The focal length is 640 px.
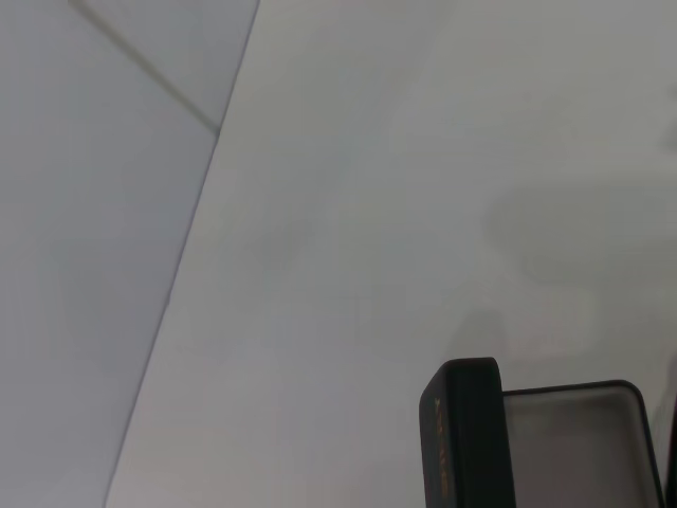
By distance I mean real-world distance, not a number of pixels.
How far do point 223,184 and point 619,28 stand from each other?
27.5 cm

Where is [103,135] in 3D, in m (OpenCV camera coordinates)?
(-0.140, -0.074, 0.399)

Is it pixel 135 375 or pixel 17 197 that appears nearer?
pixel 17 197

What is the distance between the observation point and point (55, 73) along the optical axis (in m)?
0.370

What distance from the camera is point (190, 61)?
0.460 m

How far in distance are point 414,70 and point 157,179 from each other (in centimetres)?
18.9

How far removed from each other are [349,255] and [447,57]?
0.469 ft

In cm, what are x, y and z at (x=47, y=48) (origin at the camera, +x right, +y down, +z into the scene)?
(-15.9, -11.7, 36.4)

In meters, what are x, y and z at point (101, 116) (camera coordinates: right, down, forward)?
(-0.140, -0.085, 0.396)

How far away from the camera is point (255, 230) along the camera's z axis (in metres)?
0.445

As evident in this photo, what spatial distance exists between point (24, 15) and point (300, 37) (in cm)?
20.7

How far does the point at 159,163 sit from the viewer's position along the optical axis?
44.6 centimetres

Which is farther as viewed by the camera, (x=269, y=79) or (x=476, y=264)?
(x=269, y=79)

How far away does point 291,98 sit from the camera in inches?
18.75

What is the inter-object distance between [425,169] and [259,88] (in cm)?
17.3

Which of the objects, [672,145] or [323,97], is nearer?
[672,145]

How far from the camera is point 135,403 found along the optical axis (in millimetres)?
459

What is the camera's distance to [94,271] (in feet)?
1.356

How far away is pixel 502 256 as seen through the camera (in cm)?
35.5

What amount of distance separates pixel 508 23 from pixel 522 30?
0.012 meters

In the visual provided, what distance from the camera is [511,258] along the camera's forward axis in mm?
351
